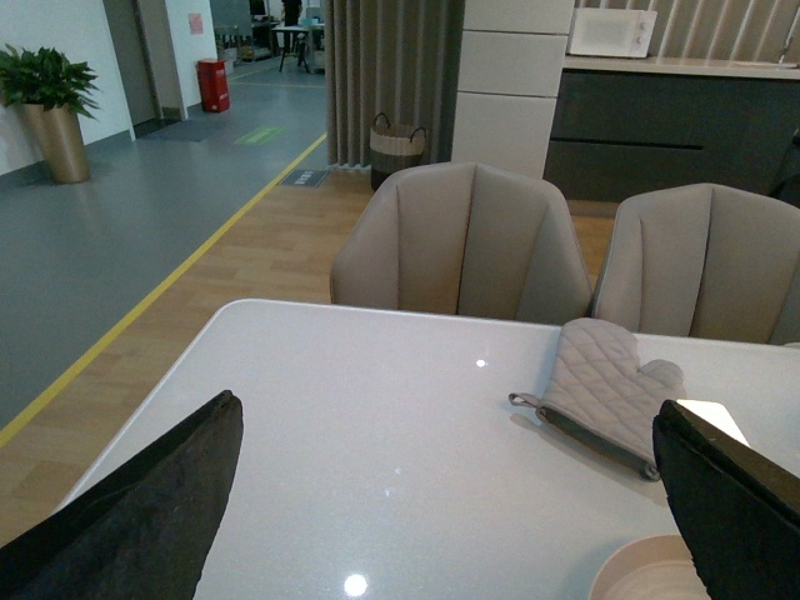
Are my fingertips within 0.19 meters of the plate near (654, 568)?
No.
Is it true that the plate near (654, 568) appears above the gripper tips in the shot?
No.
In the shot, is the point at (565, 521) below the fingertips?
Yes.
